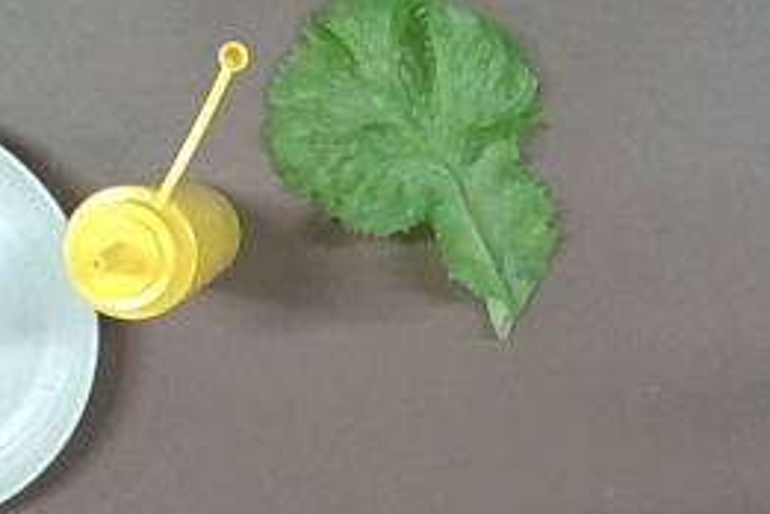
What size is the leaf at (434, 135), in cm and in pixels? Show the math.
Real size ≈ 14.2 cm
Edge pixels: (299, 42), (554, 218)
Size in the image = √((554 - 299)² + (218 - 42)²) = 310 px
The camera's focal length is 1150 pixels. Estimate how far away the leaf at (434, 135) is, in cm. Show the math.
Depth = focal length × real size / size in the image = 1150 × 14.2 / 310 = 52.7 cm
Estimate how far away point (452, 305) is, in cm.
54.9
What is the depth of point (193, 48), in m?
0.53
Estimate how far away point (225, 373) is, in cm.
55.5
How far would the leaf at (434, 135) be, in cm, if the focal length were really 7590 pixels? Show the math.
Depth = focal length × real size / size in the image = 7590 × 14.2 / 310 = 347.7 cm
